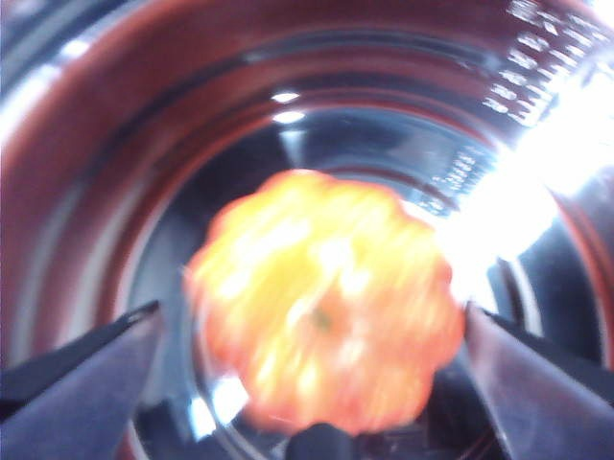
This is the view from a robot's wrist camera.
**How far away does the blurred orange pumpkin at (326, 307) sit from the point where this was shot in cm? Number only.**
11.3

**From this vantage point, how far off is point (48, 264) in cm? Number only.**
15.1

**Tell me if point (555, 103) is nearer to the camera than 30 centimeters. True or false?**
True.

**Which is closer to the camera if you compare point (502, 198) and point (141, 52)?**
point (141, 52)

